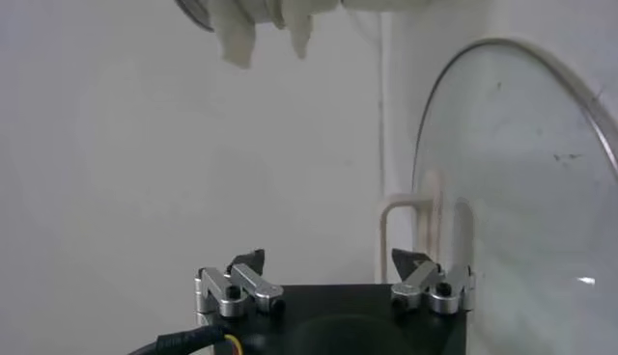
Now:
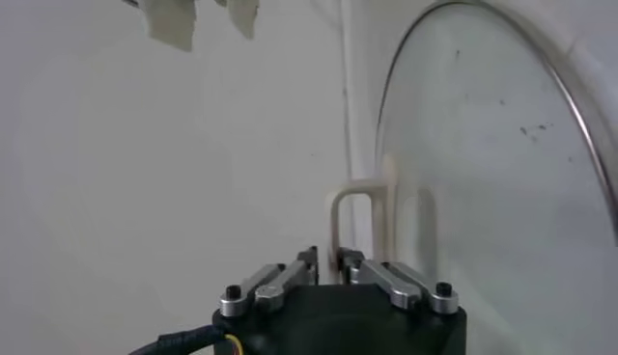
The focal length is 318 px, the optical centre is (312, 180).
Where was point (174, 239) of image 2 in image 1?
[213, 237]
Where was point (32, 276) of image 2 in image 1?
[87, 262]
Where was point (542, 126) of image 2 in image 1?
[572, 155]
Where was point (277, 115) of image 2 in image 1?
[316, 125]
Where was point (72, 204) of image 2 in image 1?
[126, 199]
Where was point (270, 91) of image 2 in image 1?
[311, 102]
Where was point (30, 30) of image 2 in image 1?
[102, 44]
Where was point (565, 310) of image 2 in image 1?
[589, 313]
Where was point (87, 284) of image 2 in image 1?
[133, 273]
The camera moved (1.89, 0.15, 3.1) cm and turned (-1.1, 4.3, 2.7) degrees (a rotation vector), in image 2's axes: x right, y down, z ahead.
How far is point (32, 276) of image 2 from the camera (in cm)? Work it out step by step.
In image 1: (87, 262)
Lens distortion: small
With the camera's turn undone = (87, 262) rotated by (1.1, -4.3, -2.7) degrees = (55, 272)
Parallax in x = 55 − 32 = 23 px
Pixels from centre = 55 − 312 = -257 px
Depth = (focal length × move right − pixels from centre × move ahead) / parallax = (318 × 1.89 − (-257) × 3.1) / 23 = (601.02 − (-796.7)) / 23 = 1397.72 / 23 = 60.8 cm
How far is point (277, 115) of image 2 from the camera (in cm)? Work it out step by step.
In image 1: (316, 125)
Lens distortion: small
With the camera's turn undone = (316, 125) rotated by (1.1, -4.3, -2.7) degrees = (289, 119)
Parallax in x = 289 − 277 = 12 px
Pixels from centre = 289 − 312 = -23 px
Depth = (focal length × move right − pixels from centre × move ahead) / parallax = (318 × 1.89 − (-23) × 3.1) / 12 = (601.02 − (-71.3)) / 12 = 672.32 / 12 = 56.0 cm
